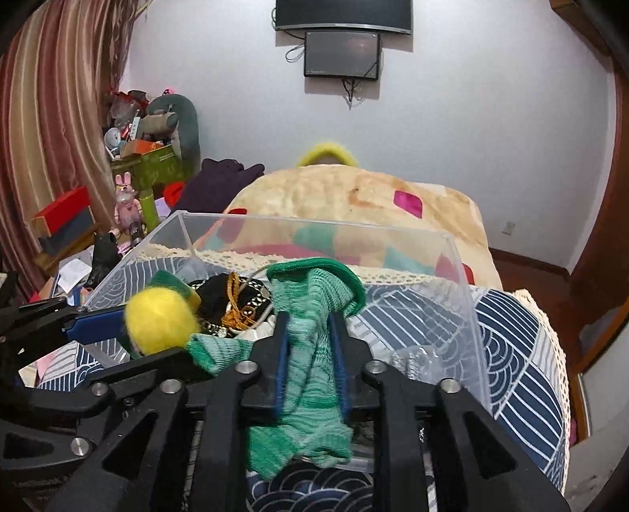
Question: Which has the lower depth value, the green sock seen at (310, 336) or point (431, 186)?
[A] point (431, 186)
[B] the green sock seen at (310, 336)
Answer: [B] the green sock seen at (310, 336)

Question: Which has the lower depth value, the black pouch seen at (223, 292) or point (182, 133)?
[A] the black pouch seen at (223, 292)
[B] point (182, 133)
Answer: [A] the black pouch seen at (223, 292)

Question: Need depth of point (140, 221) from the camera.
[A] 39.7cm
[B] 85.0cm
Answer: [B] 85.0cm

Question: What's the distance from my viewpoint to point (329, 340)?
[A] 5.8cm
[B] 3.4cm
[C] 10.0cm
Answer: [C] 10.0cm

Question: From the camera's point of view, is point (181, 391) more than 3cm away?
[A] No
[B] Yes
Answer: [B] Yes

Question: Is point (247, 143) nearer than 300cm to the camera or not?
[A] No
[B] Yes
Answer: [B] Yes

